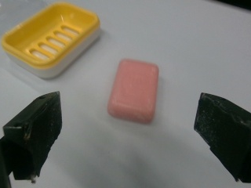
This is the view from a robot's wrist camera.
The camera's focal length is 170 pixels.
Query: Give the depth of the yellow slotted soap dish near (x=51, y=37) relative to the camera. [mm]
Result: Depth: 261 mm.
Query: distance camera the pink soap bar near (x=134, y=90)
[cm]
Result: 19.6 cm.
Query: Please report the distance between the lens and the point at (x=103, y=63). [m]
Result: The point at (x=103, y=63) sits about 0.255 m away.
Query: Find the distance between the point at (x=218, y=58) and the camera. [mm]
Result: It's about 281 mm away.
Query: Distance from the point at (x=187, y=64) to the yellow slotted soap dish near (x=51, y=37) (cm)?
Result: About 21.7 cm, straight-line.
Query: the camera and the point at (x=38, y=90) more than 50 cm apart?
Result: no
